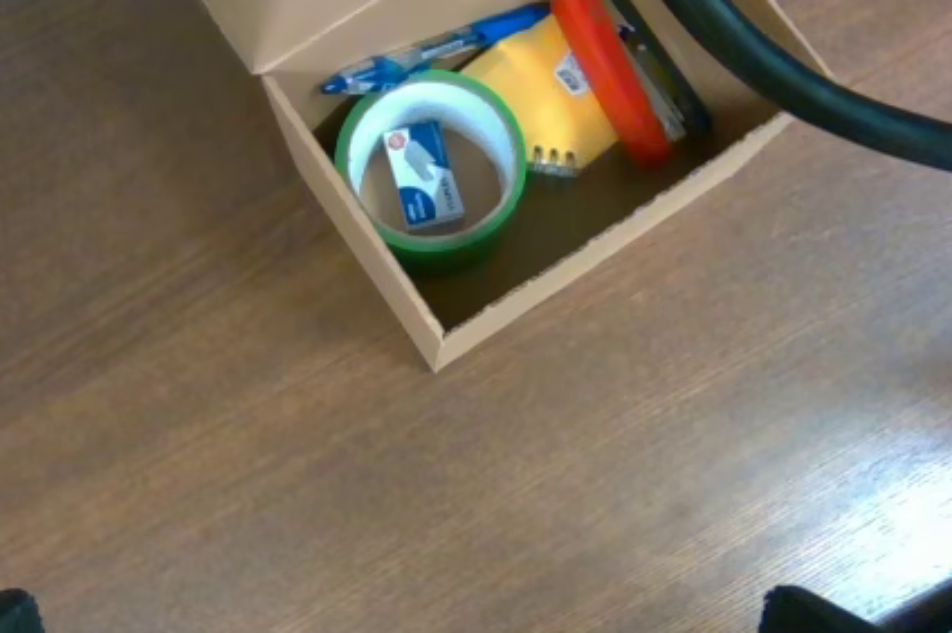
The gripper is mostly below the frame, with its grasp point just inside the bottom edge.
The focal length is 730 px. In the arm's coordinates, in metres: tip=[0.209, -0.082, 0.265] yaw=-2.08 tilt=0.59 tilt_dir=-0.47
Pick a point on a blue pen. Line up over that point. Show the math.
Blue pen: pixel (387, 70)
Where the gripper would land: (424, 508)
Error right in the image ≈ -0.016 m
Error up in the image ≈ 0.202 m
Image right, in the arm's axes = (cos(yaw), sin(yaw)) = (cos(-2.08), sin(-2.08)) = (-0.487, -0.873)
Image up, in the arm's axes = (-sin(yaw), cos(yaw)) = (0.873, -0.487)
Move = error right × image right + error up × image up = -0.016 × (-0.487, -0.873) + 0.202 × (0.873, -0.487) = (0.184, -0.084) m
Goal = tip + move = (0.209, -0.082) + (0.184, -0.084) = (0.393, -0.166) m
Length of the move = √(0.184² + (-0.084)²) = 0.202 m
Already lined up (within 0.02 m)? 0.202 ≥ 0.02, so no
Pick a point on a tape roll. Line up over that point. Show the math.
Tape roll: pixel (445, 97)
Where the gripper would land: (424, 508)
Error right in the image ≈ 0.011 m
Error up in the image ≈ 0.201 m
Image right, in the arm's axes = (cos(yaw), sin(yaw)) = (cos(-2.08), sin(-2.08)) = (-0.487, -0.873)
Image up, in the arm's axes = (-sin(yaw), cos(yaw)) = (0.873, -0.487)
Move = error right × image right + error up × image up = 0.011 × (-0.487, -0.873) + 0.201 × (0.873, -0.487) = (0.170, -0.107) m
Goal = tip + move = (0.209, -0.082) + (0.170, -0.107) = (0.379, -0.189) m
Length of the move = √(0.170² + (-0.107)²) = 0.201 m
Already lined up (within 0.02 m)? 0.201 ≥ 0.02, so no
